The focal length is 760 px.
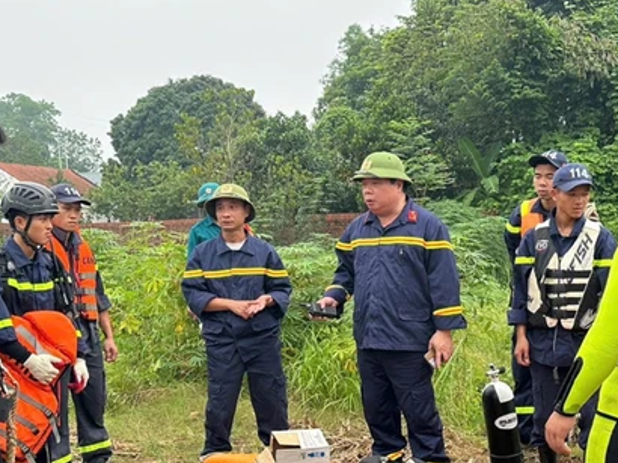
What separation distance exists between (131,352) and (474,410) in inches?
164

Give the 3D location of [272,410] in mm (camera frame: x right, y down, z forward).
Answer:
(-281, 1369, 5707)

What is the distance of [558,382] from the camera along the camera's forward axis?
5092mm

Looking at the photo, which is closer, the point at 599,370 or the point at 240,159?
the point at 599,370

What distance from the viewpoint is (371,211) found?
5180mm

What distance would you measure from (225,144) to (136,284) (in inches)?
330

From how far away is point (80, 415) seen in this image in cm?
562

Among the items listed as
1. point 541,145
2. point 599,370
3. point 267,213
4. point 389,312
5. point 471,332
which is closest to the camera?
point 599,370

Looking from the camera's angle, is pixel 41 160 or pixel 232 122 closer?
pixel 232 122

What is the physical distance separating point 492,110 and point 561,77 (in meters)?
1.71

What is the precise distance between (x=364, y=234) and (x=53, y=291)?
2.09 meters

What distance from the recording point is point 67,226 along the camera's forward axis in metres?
5.47

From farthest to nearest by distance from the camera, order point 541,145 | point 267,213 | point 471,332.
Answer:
point 541,145 > point 267,213 > point 471,332

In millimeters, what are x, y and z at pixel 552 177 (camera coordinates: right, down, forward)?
(1771, -390, 5493)

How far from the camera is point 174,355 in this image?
339 inches

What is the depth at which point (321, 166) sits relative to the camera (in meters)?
17.7

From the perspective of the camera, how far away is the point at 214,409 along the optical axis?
18.3 ft

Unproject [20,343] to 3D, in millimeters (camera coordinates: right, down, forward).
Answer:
(-1707, 668, 4552)

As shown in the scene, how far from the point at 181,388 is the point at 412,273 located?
4.13 metres

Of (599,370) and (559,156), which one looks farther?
(559,156)

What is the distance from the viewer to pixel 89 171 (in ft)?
235

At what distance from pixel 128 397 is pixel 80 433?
2.53 metres

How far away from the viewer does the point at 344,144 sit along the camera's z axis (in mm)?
17401
